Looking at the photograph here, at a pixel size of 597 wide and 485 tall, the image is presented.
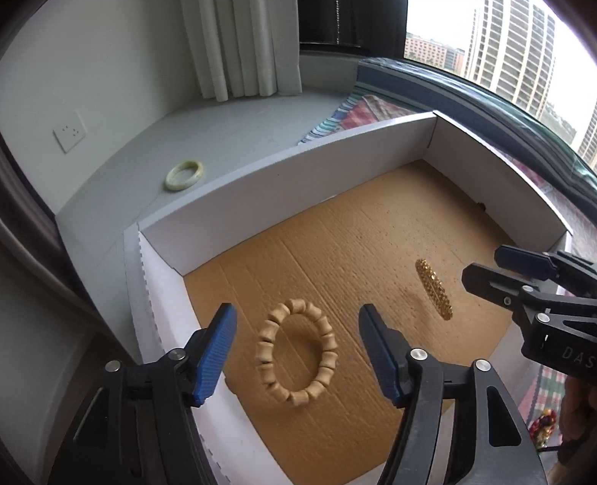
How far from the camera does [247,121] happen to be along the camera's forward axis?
506 millimetres

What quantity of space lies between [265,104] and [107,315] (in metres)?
0.609

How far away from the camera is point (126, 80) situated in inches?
16.77

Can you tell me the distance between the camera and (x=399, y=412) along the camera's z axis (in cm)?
16.4

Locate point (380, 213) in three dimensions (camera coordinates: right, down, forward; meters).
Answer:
(0.111, -0.039, 0.303)

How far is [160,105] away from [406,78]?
2.446 ft

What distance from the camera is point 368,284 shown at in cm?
24.6

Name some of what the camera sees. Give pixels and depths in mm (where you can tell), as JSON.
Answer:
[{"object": "pale grey wall", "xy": [107, 52]}, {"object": "grey ledge", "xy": [237, 124], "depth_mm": 499}, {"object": "white socket plate", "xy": [69, 133]}, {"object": "beaded bracelet", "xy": [296, 353]}, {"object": "white box", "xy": [282, 185], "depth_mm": 255}, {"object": "dark blind", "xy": [351, 18]}]

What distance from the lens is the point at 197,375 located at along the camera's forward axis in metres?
0.065

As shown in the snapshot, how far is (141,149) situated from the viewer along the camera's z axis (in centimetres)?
49.9

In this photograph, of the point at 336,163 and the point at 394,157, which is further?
the point at 394,157

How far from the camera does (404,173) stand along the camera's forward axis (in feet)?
1.161

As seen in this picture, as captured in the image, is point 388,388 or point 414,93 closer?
point 388,388

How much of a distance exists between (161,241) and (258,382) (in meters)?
0.167

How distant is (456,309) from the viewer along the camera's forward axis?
219 mm

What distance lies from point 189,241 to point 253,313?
10.3 centimetres

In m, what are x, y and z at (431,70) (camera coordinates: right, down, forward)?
(0.379, -0.495, 0.455)

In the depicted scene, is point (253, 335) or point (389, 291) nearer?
point (253, 335)
